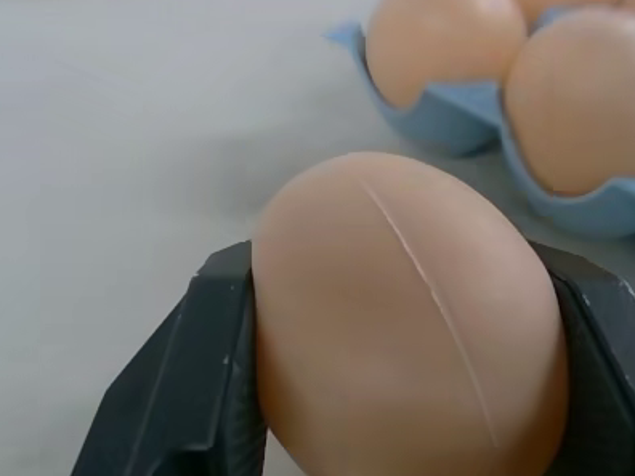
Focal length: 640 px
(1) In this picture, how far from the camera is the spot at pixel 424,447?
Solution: 6.7cm
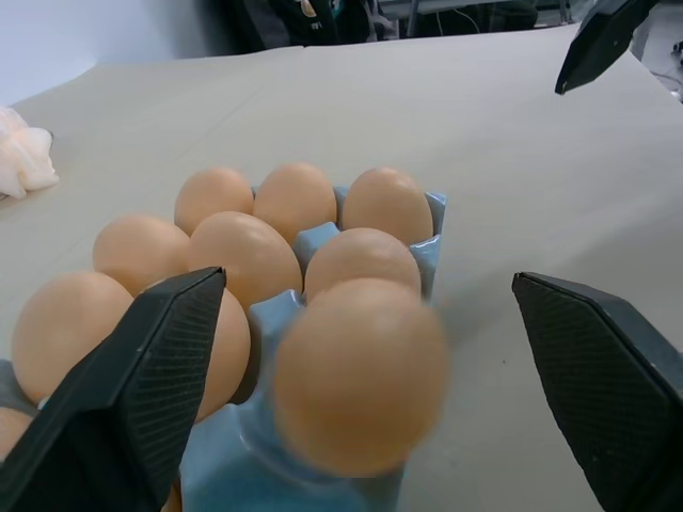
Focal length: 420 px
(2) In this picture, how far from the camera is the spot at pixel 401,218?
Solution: 17.9cm
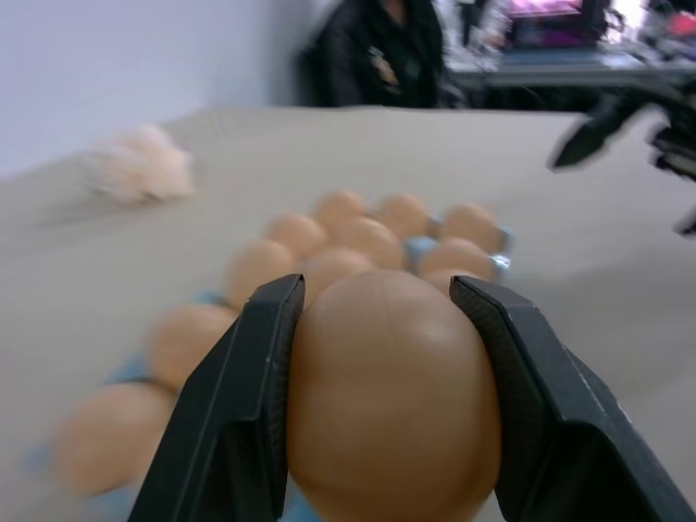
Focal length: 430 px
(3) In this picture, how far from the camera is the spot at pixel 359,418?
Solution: 6.9cm
